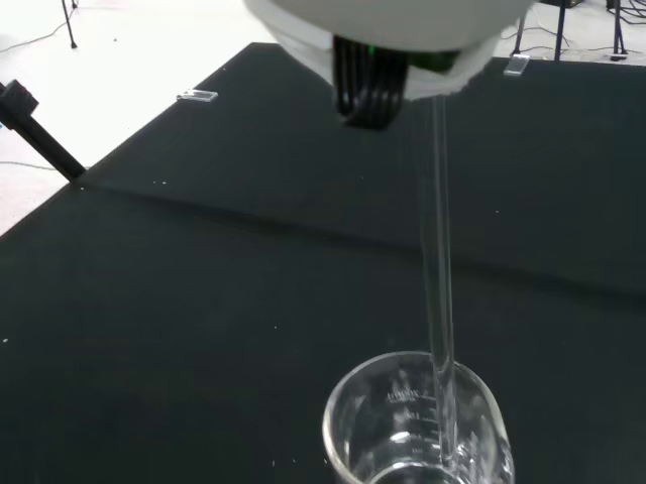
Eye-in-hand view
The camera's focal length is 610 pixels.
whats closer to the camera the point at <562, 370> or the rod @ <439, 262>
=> point at <562, 370>
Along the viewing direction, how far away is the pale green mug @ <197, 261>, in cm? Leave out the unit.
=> Not in this picture.
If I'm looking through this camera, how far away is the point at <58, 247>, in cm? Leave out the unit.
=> 51.5
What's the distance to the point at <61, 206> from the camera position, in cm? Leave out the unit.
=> 56.2
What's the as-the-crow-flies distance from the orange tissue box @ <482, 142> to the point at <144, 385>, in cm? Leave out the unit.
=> Not in view.
